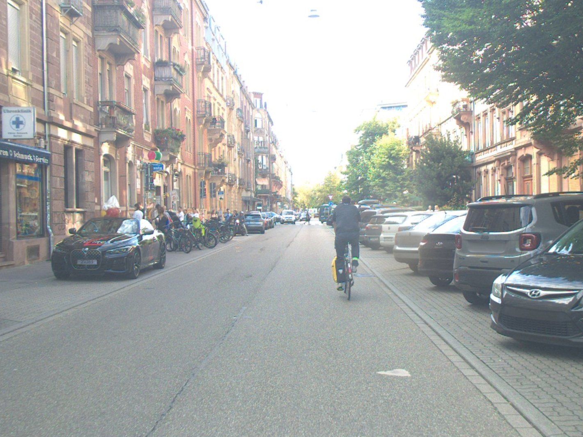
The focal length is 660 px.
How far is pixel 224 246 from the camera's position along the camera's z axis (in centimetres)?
3068

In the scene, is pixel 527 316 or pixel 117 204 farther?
pixel 117 204

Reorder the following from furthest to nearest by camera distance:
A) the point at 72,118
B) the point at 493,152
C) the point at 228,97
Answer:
the point at 228,97 → the point at 493,152 → the point at 72,118

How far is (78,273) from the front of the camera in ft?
48.0

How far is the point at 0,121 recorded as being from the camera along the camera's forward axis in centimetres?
1760

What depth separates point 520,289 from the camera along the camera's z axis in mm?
7060

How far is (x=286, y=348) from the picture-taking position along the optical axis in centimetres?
761

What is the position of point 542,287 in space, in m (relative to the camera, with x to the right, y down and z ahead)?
(2.64, 0.69, 6.82)

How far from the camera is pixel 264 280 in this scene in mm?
15532

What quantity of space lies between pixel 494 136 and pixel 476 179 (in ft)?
11.9

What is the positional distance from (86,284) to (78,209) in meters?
9.71

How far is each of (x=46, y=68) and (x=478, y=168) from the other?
33.3 metres

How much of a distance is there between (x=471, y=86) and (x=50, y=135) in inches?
508

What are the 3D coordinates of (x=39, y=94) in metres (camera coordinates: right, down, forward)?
(-7.53, -3.53, 20.19)

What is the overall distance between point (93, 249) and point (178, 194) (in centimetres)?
2182

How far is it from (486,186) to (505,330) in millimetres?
39601

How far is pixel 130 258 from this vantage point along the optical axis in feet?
50.0

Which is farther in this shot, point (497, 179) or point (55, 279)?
point (497, 179)

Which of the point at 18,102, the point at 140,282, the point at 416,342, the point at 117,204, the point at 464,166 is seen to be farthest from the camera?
the point at 464,166

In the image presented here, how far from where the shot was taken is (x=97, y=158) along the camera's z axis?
2537cm

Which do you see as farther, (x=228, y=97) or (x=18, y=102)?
(x=228, y=97)

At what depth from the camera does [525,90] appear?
16.3 m

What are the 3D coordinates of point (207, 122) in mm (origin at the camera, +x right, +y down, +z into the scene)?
(-6132, -6752, 48960)
